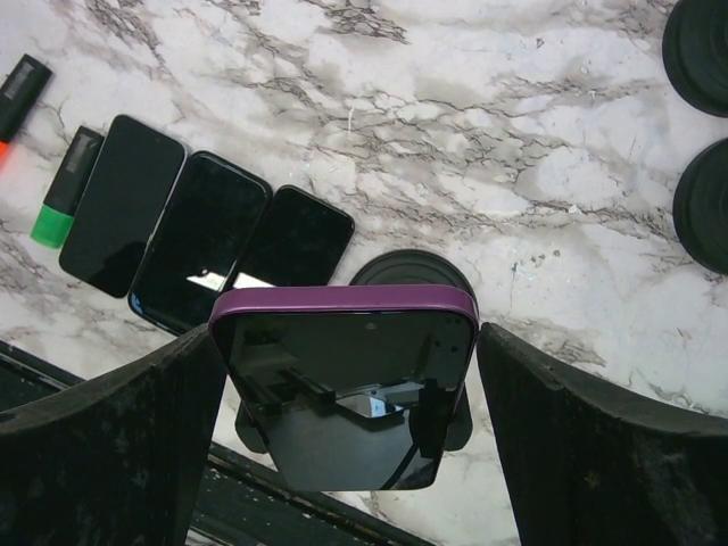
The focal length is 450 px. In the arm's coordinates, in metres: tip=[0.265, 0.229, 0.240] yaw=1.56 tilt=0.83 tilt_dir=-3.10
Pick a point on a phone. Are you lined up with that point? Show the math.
Phone: pixel (140, 162)
Going straight down, the gripper lands at: (350, 334)
Offset right in the image ≈ -0.194 m
Offset up in the image ≈ 0.108 m
Image right, in the arm's axes = (cos(yaw), sin(yaw)) = (cos(1.56), sin(1.56)) = (0.011, 1.000)
Image up, in the arm's axes = (-sin(yaw), cos(yaw)) = (-1.000, 0.011)
Move = offset right × image right + offset up × image up = -0.194 × (0.011, 1.000) + 0.108 × (-1.000, 0.011) = (-0.110, -0.193) m
Target = tip + move = (0.265, 0.229) + (-0.110, -0.193) = (0.155, 0.036) m
Length of the move = √((-0.110)² + (-0.193)²) = 0.222 m
Lined up (within 0.02 m)? 0.222 ≥ 0.02, so no
